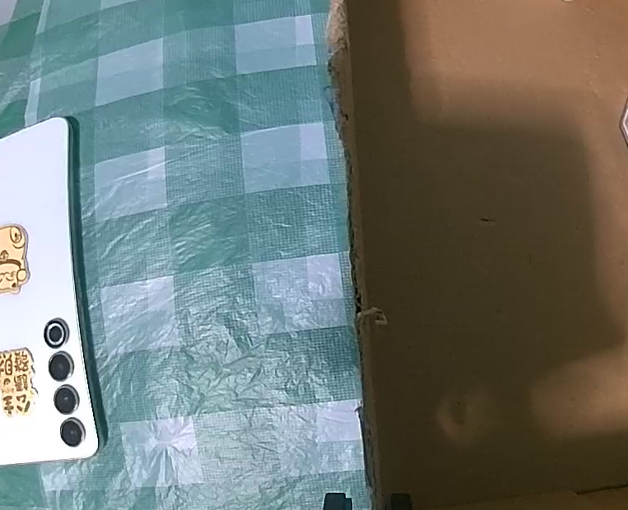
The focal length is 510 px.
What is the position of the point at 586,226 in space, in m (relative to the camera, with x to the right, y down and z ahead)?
(0.120, -0.018, 0.204)

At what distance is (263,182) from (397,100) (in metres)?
0.068

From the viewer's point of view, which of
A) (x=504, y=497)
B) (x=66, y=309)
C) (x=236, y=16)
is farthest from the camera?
(x=236, y=16)

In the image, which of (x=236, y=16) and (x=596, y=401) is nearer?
(x=596, y=401)

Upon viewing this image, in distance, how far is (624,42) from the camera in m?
0.217

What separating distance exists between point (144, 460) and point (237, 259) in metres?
0.097

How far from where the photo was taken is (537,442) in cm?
19.1

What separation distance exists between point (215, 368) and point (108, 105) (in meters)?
0.138

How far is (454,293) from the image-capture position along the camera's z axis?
202 mm

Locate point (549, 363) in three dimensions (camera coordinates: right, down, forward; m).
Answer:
(0.101, 0.043, 0.196)

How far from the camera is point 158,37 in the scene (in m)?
0.230

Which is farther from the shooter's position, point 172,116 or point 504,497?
point 172,116

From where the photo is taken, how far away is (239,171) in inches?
8.54

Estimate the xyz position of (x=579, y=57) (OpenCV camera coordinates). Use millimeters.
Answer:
(127, -107, 216)

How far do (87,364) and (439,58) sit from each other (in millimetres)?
209

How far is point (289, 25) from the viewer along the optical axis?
22.7 cm

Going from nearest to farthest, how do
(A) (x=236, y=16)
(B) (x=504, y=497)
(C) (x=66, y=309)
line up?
(B) (x=504, y=497)
(C) (x=66, y=309)
(A) (x=236, y=16)

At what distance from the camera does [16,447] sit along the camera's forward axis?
0.200 meters

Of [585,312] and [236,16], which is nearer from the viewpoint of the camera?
[585,312]

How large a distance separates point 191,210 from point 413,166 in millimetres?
96

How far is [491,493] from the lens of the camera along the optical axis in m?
0.188

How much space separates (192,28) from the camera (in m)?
0.229

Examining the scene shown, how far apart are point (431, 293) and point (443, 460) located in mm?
70
